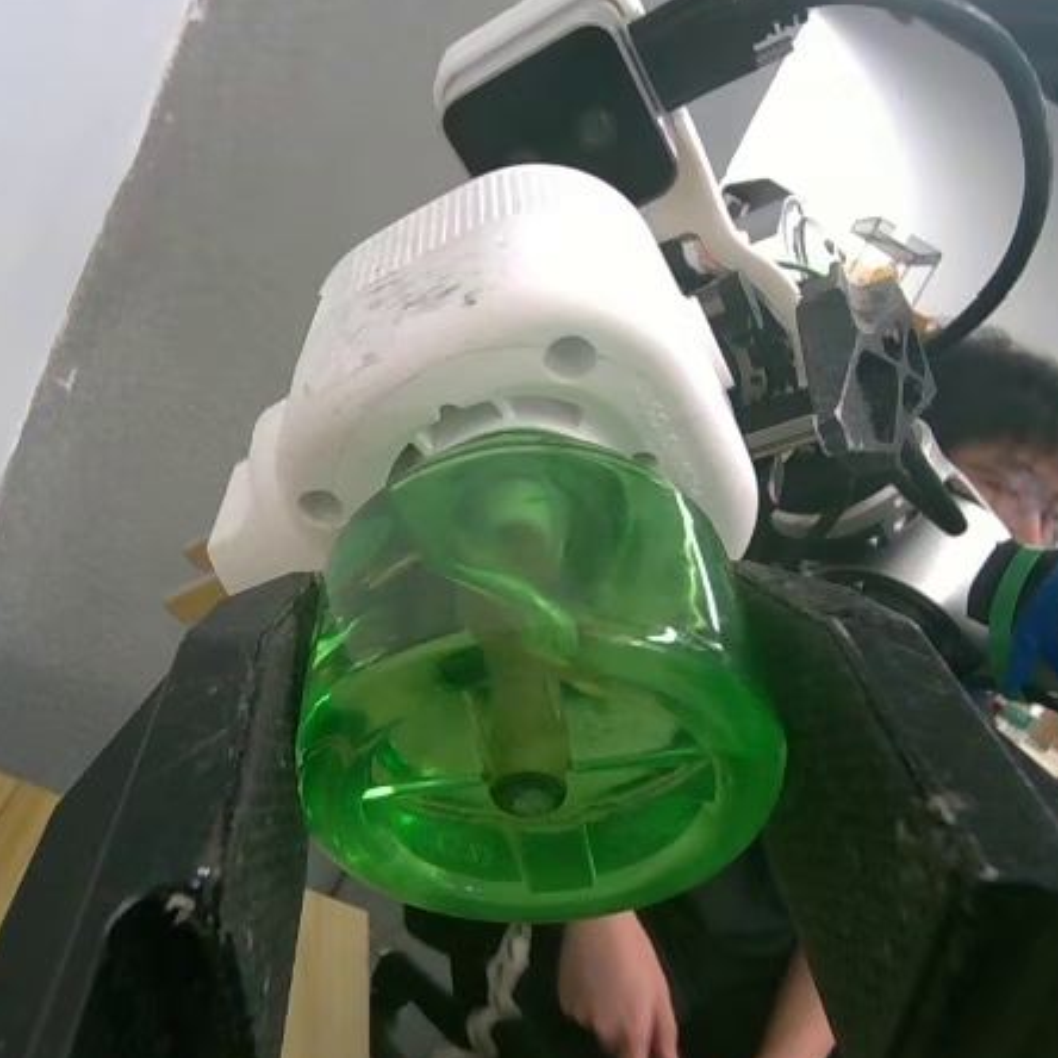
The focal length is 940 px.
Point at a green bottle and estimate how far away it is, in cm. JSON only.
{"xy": [544, 739], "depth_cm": 7.9}
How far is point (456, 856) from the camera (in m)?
0.088
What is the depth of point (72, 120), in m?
0.480
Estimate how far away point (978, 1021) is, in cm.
6.1
